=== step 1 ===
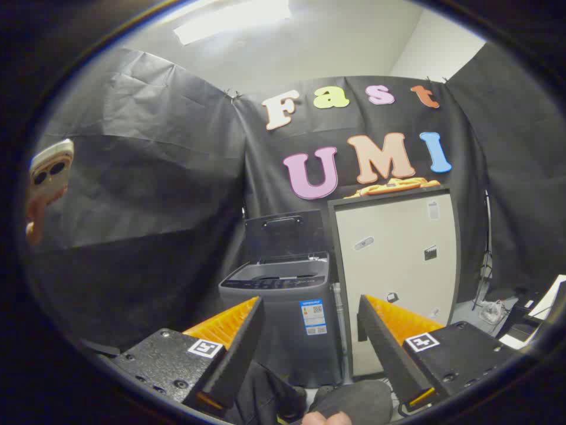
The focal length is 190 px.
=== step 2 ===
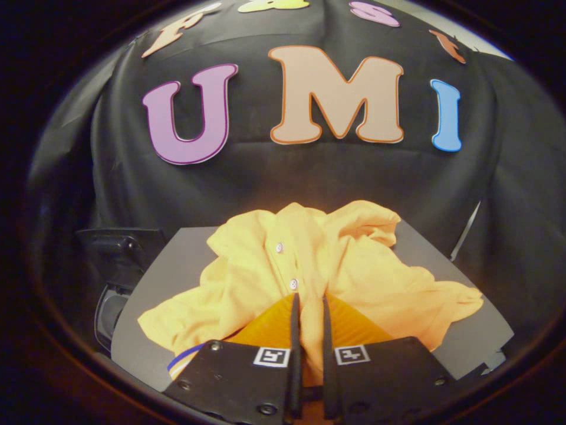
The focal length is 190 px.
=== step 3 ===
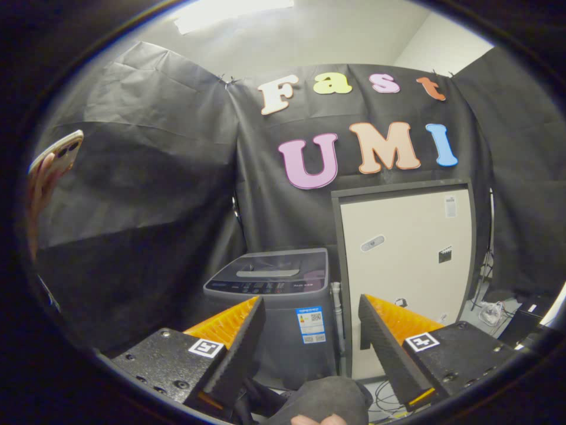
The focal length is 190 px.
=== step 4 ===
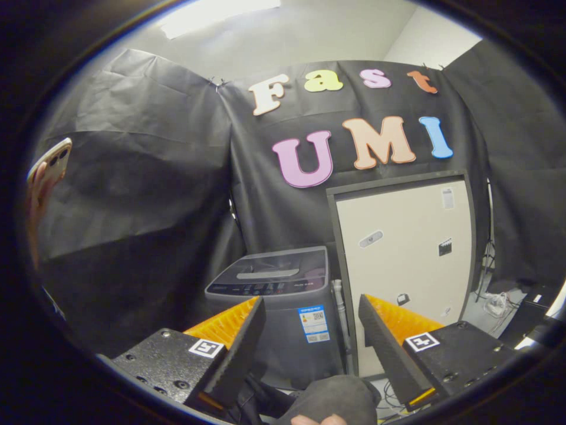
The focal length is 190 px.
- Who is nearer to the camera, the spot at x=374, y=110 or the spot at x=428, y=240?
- the spot at x=428, y=240
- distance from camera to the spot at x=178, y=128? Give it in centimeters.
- 61.6 centimeters
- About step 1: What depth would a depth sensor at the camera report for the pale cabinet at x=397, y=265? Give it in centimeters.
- 39.2 centimeters
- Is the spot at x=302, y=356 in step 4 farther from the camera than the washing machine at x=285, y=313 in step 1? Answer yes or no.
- no
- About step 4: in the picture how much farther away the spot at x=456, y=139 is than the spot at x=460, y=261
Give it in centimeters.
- 31.7 centimeters
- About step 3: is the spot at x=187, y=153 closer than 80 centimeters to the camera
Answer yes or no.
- yes
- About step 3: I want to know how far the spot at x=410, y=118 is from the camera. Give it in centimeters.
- 55.4 centimeters
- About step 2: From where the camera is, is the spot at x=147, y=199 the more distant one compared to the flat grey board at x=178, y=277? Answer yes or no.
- yes
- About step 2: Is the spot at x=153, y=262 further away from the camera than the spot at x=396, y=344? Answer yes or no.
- yes
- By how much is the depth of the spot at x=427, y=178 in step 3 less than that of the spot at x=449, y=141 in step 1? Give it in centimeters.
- 21.4 centimeters
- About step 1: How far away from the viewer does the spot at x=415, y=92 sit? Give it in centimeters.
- 82.6 centimeters
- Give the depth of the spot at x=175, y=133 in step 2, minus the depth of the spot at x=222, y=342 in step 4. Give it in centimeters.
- 34.6 centimeters
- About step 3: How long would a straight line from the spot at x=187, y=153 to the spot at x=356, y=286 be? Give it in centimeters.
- 64.0 centimeters
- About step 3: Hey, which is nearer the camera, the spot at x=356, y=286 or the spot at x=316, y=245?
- the spot at x=356, y=286
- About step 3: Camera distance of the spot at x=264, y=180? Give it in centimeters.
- 69.3 centimeters
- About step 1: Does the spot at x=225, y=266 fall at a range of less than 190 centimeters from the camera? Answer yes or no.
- yes
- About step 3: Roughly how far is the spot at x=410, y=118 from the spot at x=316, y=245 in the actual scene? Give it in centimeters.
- 68.4 centimeters
